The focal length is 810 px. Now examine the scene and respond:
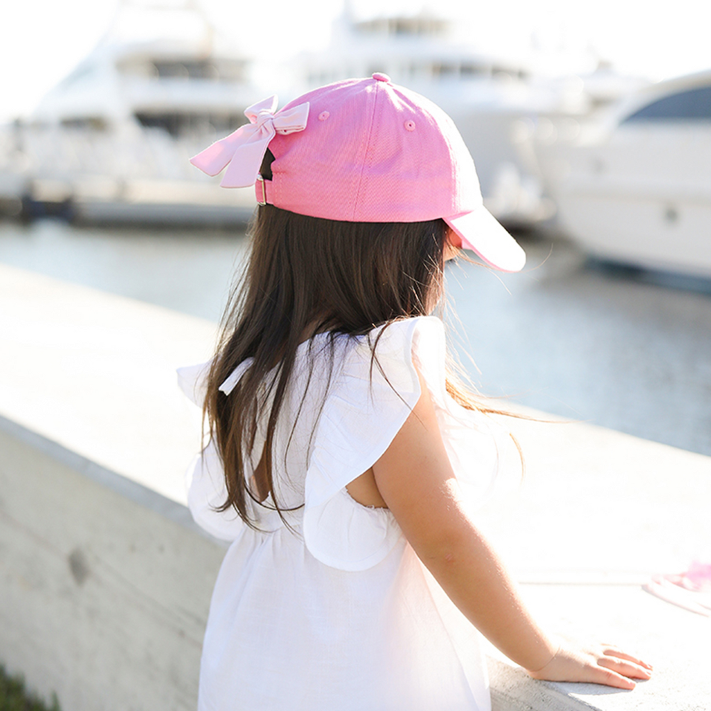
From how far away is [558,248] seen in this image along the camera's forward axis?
13.8 m

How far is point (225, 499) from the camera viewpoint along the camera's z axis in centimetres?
116

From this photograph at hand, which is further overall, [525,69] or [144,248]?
[525,69]

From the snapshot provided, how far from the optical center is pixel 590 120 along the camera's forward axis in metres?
19.2

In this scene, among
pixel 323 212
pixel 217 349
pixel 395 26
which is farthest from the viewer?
pixel 395 26

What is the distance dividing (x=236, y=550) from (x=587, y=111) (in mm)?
21274

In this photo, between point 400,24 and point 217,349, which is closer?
point 217,349

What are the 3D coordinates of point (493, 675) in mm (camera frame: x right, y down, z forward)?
(176, 408, 1034)

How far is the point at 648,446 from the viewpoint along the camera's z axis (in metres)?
2.09

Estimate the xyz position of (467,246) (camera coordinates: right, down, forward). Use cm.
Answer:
(13, -13, 94)

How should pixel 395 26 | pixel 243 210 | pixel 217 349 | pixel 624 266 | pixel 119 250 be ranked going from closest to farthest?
pixel 217 349 → pixel 624 266 → pixel 119 250 → pixel 243 210 → pixel 395 26

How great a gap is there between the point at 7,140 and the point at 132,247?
10538 millimetres

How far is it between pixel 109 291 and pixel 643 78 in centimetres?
1685

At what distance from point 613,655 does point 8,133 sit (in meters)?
25.0

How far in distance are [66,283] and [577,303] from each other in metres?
5.73

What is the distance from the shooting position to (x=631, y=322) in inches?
296

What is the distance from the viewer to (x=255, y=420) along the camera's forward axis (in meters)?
0.96

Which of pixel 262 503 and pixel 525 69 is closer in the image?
pixel 262 503

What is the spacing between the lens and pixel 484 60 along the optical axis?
20641 mm

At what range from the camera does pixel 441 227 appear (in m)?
0.92

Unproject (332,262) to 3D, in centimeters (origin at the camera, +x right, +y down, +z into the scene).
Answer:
(-3, -10, 90)

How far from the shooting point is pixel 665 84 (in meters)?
9.05

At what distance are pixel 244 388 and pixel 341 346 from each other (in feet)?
0.47
